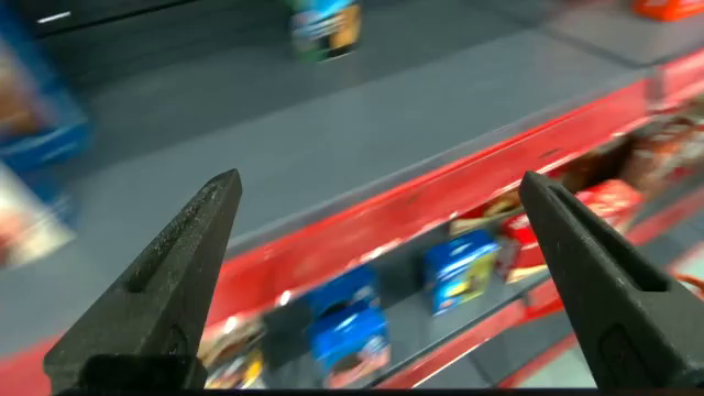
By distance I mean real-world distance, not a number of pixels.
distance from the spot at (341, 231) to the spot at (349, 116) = 104 mm
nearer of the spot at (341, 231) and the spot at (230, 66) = The spot at (341, 231)
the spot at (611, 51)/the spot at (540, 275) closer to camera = The spot at (611, 51)
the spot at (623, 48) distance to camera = 309 mm
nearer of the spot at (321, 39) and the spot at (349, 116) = The spot at (349, 116)
